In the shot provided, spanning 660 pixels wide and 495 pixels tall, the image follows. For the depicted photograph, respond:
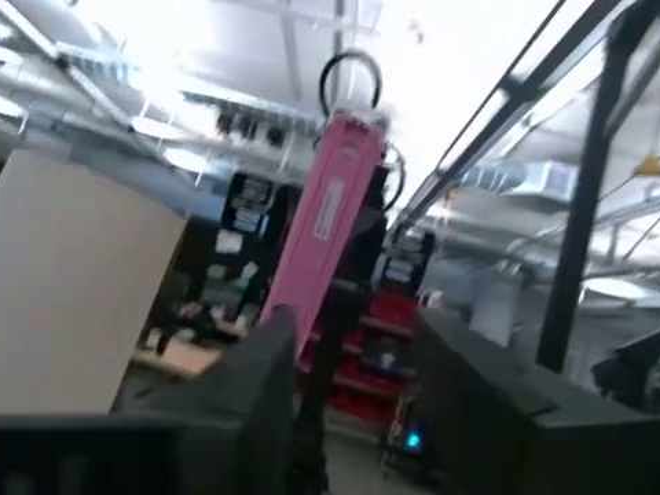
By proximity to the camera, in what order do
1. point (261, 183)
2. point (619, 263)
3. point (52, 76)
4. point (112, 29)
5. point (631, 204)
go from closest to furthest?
point (261, 183), point (112, 29), point (631, 204), point (52, 76), point (619, 263)

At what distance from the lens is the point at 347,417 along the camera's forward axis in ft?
15.491

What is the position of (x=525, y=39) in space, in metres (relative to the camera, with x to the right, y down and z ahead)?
(1.188, -1.264, 2.727)

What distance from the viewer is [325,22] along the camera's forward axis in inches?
127.61

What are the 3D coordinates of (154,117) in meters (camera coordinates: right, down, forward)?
(-2.086, -1.541, 5.229)

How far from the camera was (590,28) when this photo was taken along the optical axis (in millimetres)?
2203

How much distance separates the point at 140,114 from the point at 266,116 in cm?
163.3

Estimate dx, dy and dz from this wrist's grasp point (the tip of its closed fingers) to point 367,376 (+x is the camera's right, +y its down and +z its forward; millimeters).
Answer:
(397, 1373, 4703)

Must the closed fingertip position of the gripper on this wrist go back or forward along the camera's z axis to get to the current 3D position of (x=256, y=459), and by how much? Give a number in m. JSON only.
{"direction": "back", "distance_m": 0.046}

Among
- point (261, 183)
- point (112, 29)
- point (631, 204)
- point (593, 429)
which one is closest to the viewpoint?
point (593, 429)

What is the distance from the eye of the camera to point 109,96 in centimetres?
487.3

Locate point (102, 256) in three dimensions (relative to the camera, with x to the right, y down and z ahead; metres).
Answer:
(-0.178, 0.007, 0.341)

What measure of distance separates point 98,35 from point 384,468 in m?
4.722

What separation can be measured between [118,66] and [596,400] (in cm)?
500.6

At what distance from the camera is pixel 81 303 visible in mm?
339

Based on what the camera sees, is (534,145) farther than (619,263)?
No

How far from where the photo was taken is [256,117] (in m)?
4.873

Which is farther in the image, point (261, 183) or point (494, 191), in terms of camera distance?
point (494, 191)

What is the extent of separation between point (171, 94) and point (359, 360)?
11.513ft

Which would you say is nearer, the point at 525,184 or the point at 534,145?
the point at 534,145

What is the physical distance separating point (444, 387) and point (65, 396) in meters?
0.356

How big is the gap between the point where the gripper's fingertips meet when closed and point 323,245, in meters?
0.182

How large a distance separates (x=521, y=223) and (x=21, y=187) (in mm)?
5640

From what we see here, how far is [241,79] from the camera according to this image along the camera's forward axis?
422.7 centimetres

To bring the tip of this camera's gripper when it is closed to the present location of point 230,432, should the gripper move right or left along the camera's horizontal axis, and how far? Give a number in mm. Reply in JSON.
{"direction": "left", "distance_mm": 19}

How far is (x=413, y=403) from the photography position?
180.79 inches

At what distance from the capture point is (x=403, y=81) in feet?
11.205
